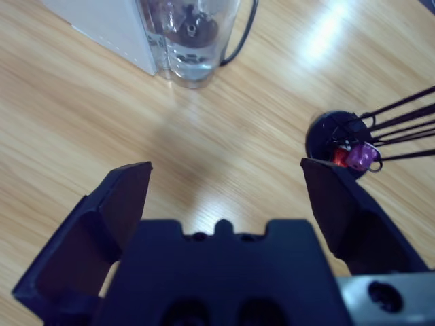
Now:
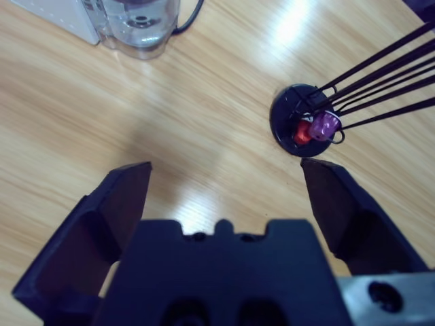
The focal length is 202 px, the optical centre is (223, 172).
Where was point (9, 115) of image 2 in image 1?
[78, 133]
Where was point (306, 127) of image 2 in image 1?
[343, 155]
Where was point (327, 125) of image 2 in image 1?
[365, 156]
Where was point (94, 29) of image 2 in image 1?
[154, 63]
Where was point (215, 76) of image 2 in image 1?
[254, 102]
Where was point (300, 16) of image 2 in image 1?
[340, 45]
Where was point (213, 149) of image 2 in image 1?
[249, 170]
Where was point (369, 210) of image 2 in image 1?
on the gripper
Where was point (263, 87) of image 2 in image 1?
[300, 113]
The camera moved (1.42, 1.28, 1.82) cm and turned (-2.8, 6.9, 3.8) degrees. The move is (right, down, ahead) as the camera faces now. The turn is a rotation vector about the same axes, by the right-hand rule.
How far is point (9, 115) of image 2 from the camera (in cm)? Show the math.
Same point in image 1: (78, 133)
Lens distortion: too large to triangulate
Depth by eye ≈ 21.2 cm
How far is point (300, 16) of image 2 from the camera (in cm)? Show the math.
Same point in image 1: (340, 45)
Lens distortion: small
Corrected for the turn = (340, 45) rotated by (2.8, -6.9, -3.8) degrees = (304, 32)
Disparity in y = 32 - 16 = 16 px
Pixels from centre = 32 - 172 = -140 px
Depth = (focal length * move down - pixels from centre * move ahead) / disparity = (202 * 1.28 - (-140) * 1.82) / 16 = (258.56 - (-254.8)) / 16 = 513.36 / 16 = 32.1 cm
